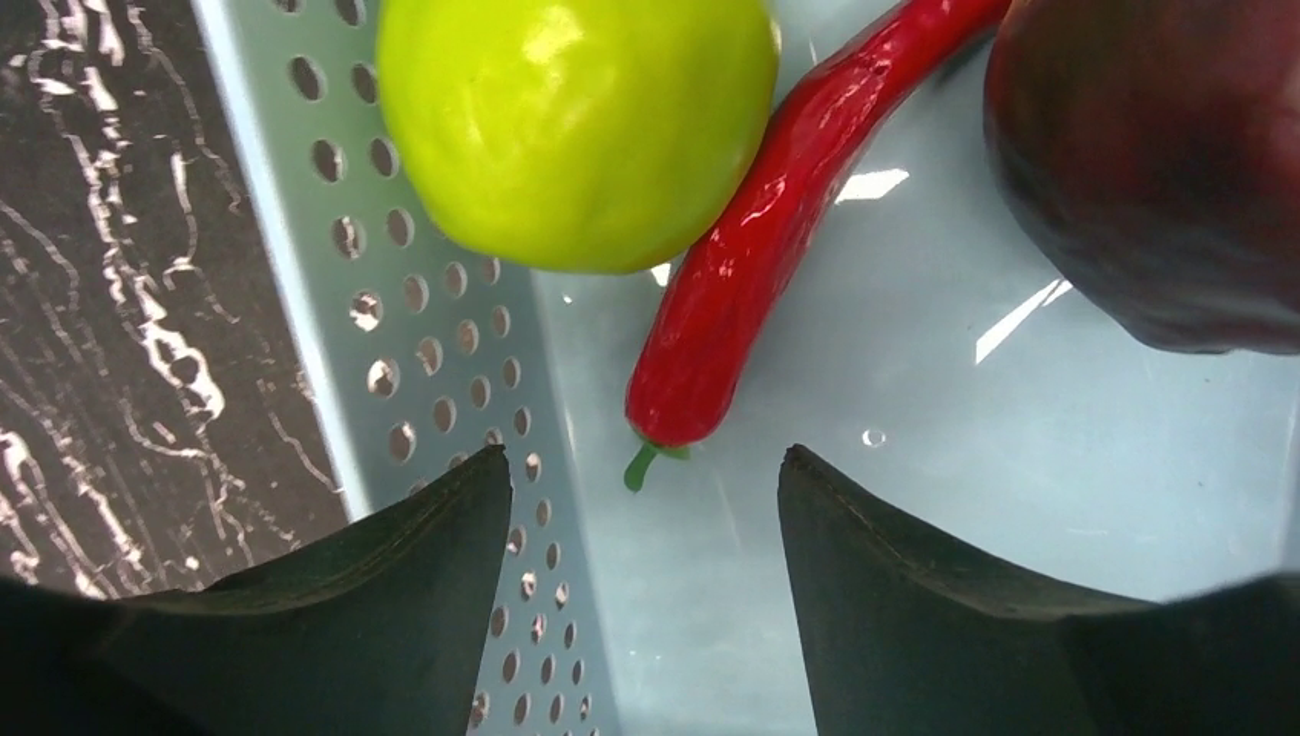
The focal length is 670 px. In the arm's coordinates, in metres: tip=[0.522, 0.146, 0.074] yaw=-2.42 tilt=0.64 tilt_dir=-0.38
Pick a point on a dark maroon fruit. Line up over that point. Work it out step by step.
Dark maroon fruit: pixel (1158, 154)
Where the gripper would land: (671, 422)
Offset right in the picture ≈ 0.081 m
Offset up in the picture ≈ 0.065 m
Picture right, in the arm's axes = (cos(yaw), sin(yaw)) = (cos(-2.42), sin(-2.42)) = (-0.751, -0.661)
Picture up, in the arm's axes = (-sin(yaw), cos(yaw)) = (0.661, -0.751)
Move = offset right · picture right + offset up · picture up = 0.081 · (-0.751, -0.661) + 0.065 · (0.661, -0.751) = (-0.018, -0.102) m
Goal = tip + move = (0.522, 0.146) + (-0.018, -0.102) = (0.504, 0.044) m
Distance to move = √((-0.018)² + (-0.102)²) = 0.104 m
Lined up already (within 0.02 m)? 0.104 ≥ 0.02, so no
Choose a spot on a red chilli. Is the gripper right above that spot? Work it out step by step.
Red chilli: pixel (751, 259)
Where the gripper would land: (671, 422)
Offset right in the picture ≈ 0.019 m
Offset up in the picture ≈ 0.042 m
Picture right, in the arm's axes = (cos(yaw), sin(yaw)) = (cos(-2.42), sin(-2.42)) = (-0.751, -0.661)
Picture up, in the arm's axes = (-sin(yaw), cos(yaw)) = (0.661, -0.751)
Move = offset right · picture right + offset up · picture up = 0.019 · (-0.751, -0.661) + 0.042 · (0.661, -0.751) = (0.013, -0.044) m
Goal = tip + move = (0.522, 0.146) + (0.013, -0.044) = (0.535, 0.102) m
Distance to move = √(0.013² + (-0.044)²) = 0.046 m
Lined up (within 0.02 m)? 0.046 ≥ 0.02, so no
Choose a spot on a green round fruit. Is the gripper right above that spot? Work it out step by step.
Green round fruit: pixel (575, 115)
Where the gripper would land: (671, 422)
Offset right in the picture ≈ -0.004 m
Offset up in the picture ≈ 0.071 m
Picture right, in the arm's axes = (cos(yaw), sin(yaw)) = (cos(-2.42), sin(-2.42)) = (-0.751, -0.661)
Picture up, in the arm's axes = (-sin(yaw), cos(yaw)) = (0.661, -0.751)
Move = offset right · picture right + offset up · picture up = -0.004 · (-0.751, -0.661) + 0.071 · (0.661, -0.751) = (0.050, -0.051) m
Goal = tip + move = (0.522, 0.146) + (0.050, -0.051) = (0.572, 0.095) m
Distance to move = √(0.050² + (-0.051)²) = 0.071 m
Lined up (within 0.02 m)? 0.071 ≥ 0.02, so no
